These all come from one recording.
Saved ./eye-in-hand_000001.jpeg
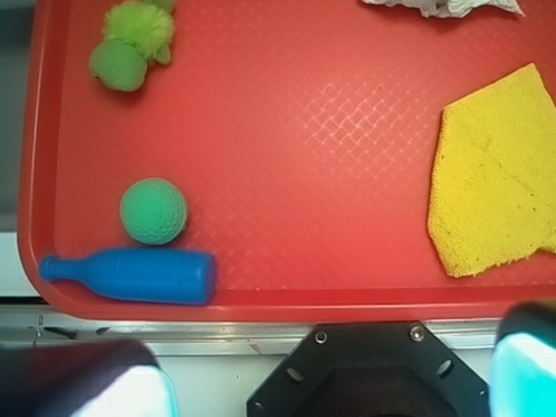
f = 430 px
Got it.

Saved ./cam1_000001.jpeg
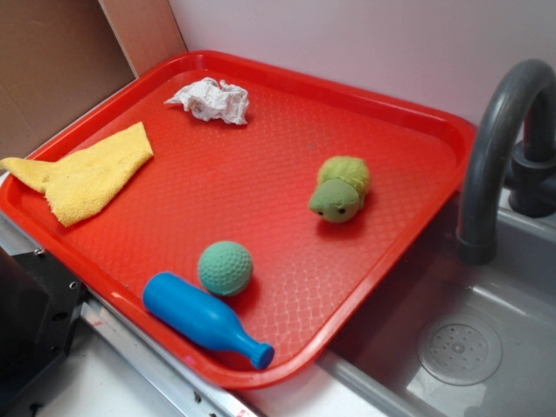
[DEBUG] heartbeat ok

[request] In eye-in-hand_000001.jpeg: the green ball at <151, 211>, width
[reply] 1.5 inches
